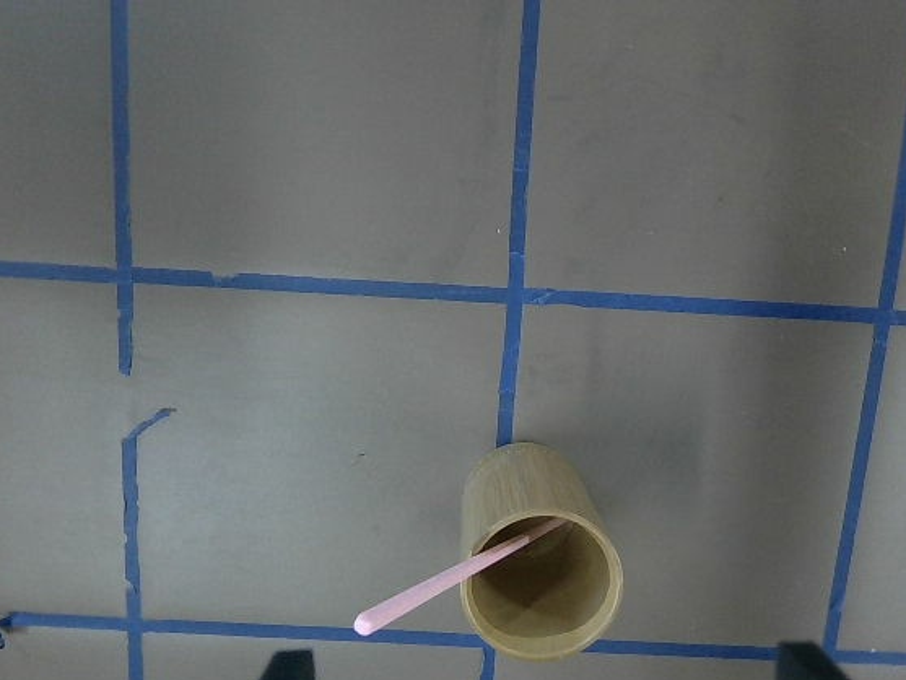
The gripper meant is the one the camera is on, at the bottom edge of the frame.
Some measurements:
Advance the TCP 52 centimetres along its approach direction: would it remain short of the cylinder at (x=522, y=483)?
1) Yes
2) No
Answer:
2)
